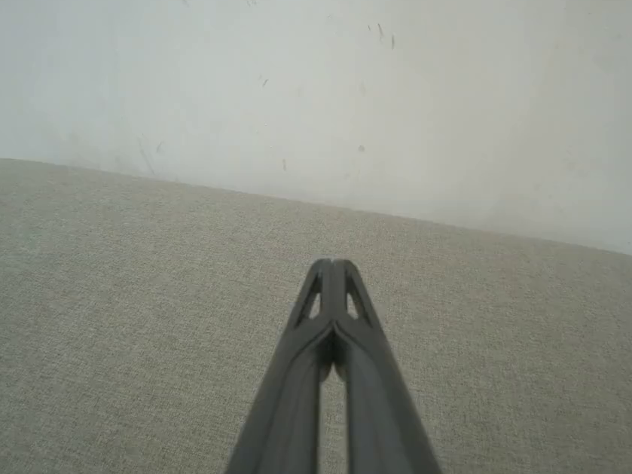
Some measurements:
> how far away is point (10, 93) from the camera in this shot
about 694 mm
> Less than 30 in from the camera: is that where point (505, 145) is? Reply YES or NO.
YES
